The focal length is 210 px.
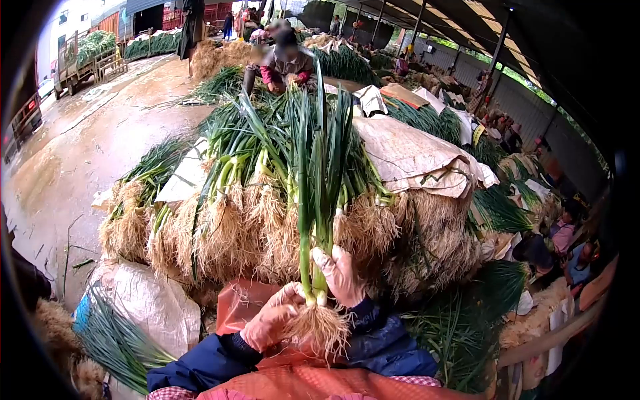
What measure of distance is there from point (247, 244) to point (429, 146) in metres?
0.59

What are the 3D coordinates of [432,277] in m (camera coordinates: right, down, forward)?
(0.372, 0.283, 0.526)

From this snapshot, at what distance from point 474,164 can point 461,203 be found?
30.1 centimetres

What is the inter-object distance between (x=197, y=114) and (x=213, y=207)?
165.6 cm

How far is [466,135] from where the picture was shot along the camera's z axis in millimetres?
1677

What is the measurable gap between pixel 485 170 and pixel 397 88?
1.43m

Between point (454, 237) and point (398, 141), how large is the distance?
35.5 cm

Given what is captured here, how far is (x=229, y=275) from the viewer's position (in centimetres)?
58.5

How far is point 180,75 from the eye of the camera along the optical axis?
2.30 metres

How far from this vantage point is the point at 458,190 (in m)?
0.46

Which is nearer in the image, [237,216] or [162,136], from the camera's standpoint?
[237,216]

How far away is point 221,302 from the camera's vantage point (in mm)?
420

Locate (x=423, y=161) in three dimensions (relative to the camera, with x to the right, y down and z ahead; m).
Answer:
(0.305, -0.076, 0.515)

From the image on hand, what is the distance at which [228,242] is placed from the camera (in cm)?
43.6

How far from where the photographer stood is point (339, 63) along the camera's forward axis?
3.24 m

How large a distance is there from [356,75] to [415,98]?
7.299 feet

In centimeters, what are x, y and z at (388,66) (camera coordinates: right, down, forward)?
(250.6, -415.3, 573.8)

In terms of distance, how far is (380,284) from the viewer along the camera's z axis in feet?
1.88

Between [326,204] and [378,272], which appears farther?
[378,272]

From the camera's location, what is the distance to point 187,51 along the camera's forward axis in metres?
1.95

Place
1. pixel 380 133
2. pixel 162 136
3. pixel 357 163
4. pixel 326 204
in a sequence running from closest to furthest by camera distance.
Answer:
pixel 326 204, pixel 357 163, pixel 380 133, pixel 162 136

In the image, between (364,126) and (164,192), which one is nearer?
(164,192)

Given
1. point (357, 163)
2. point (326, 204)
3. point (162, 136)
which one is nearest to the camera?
point (326, 204)
